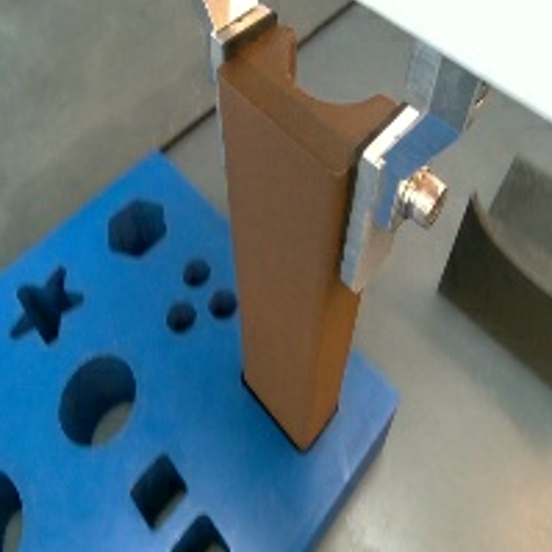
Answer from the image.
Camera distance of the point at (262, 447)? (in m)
0.23 m.

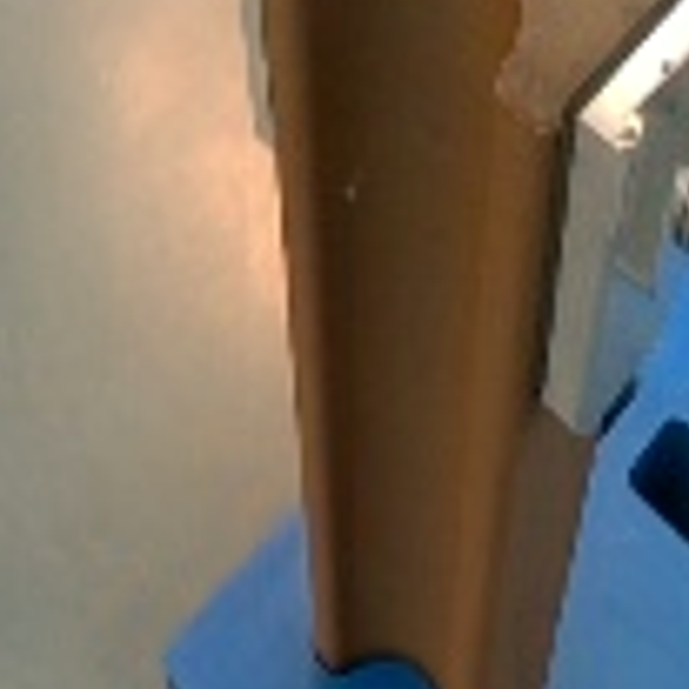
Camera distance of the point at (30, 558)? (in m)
0.31 m.

